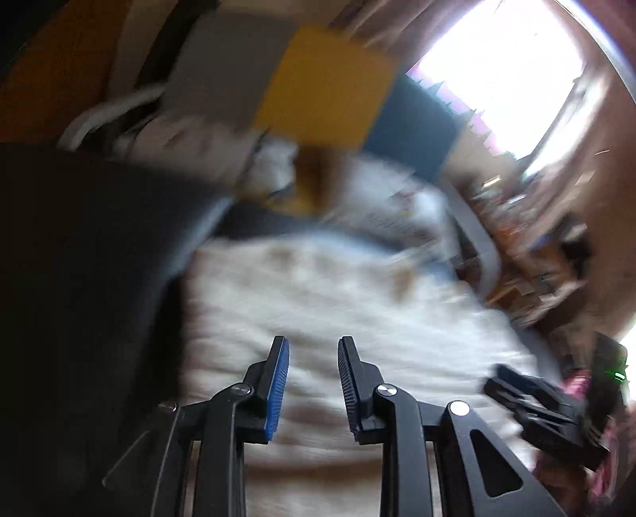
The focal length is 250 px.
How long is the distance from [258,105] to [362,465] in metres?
0.87

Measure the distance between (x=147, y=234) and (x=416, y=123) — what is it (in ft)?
3.00

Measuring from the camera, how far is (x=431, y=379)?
0.526 feet

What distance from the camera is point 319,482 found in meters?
0.10

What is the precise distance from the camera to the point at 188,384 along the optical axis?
3.86 inches

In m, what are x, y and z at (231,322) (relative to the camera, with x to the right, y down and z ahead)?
(-0.044, 0.024, 0.126)

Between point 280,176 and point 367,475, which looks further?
point 280,176

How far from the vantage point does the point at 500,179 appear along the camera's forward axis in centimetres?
109.5

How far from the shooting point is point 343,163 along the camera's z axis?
68.3 centimetres

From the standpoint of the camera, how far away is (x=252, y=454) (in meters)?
0.09

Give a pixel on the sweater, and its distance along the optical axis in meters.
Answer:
(338, 302), 0.172 meters

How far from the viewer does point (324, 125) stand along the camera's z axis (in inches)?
27.60

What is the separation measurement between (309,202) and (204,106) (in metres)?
0.50

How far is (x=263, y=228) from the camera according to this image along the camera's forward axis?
0.24 meters

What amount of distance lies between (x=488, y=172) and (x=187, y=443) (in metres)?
1.63

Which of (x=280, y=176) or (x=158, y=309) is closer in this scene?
(x=158, y=309)

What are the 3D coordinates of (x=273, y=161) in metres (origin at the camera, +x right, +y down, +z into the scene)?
(-0.098, -0.287, 0.551)

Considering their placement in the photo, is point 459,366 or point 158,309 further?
point 459,366
